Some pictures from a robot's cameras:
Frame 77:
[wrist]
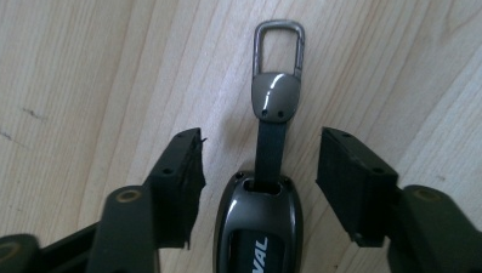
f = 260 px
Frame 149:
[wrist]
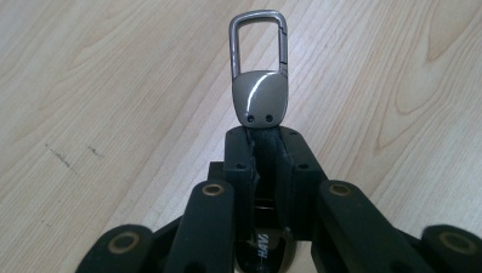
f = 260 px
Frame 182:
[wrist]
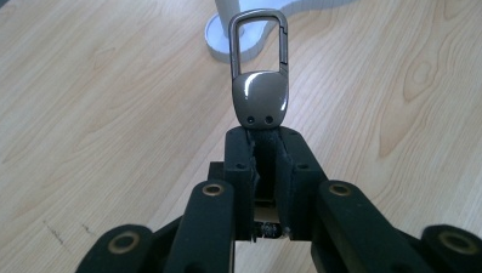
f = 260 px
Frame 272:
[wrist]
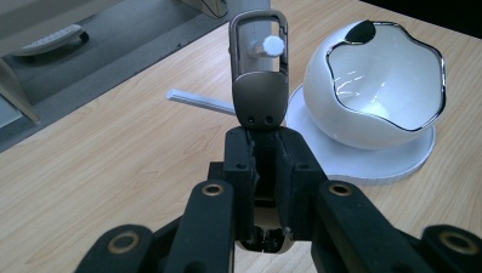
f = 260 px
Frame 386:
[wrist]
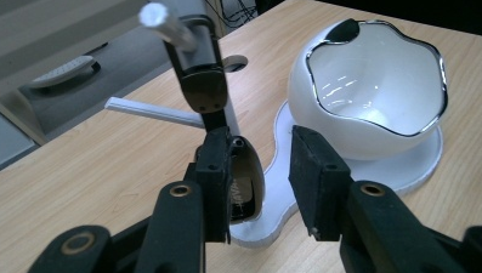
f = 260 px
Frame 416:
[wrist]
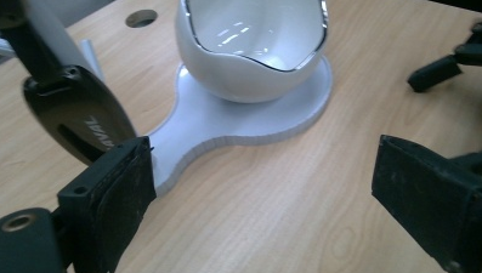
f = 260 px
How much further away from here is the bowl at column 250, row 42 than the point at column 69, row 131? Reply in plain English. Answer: 14.3 cm farther.
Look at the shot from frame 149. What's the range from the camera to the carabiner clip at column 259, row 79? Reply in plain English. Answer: Estimated at 10.6 cm.
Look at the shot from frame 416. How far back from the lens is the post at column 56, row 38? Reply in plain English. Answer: Around 11.7 cm.
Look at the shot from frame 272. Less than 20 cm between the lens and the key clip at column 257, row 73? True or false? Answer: true
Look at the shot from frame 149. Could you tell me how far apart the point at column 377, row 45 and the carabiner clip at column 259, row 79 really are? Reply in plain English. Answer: Close to 12.6 cm.
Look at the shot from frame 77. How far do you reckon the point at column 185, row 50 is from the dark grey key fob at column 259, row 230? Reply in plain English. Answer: That's roughly 9.0 cm.
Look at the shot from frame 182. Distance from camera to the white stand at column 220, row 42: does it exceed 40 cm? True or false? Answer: false
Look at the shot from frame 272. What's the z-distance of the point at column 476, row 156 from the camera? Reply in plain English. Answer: I'd say 28.8 cm.
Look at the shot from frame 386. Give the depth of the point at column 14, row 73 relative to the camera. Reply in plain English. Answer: The camera is 109.1 cm from the point at column 14, row 73.
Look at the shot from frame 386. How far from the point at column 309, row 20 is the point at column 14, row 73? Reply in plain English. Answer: Approximately 125.6 cm.
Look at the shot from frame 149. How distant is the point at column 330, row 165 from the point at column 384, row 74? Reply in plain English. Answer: About 7.3 cm, straight-line.
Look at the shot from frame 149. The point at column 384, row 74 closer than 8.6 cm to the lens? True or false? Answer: false
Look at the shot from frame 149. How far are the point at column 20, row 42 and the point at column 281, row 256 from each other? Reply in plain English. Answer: 27.1 cm or so.
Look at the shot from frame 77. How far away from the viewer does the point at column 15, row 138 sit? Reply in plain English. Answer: 14.7 cm or so.
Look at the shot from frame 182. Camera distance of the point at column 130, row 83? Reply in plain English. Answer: Roughly 26.3 cm.
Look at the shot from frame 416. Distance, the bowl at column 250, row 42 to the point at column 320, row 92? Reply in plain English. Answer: Straight line: 9.2 cm.
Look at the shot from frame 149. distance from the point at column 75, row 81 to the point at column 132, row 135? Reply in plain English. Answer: Around 7.0 cm, point to point.
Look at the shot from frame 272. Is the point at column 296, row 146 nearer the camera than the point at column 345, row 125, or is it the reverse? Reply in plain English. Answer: The point at column 296, row 146.
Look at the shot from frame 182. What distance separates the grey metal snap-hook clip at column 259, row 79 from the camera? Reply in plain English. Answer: 10.7 cm, roughly.
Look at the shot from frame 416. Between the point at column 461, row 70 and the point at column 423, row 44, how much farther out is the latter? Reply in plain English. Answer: Approximately 6.7 cm.
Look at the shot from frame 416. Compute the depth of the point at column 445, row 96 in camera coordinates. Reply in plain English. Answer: 26.5 cm or so.
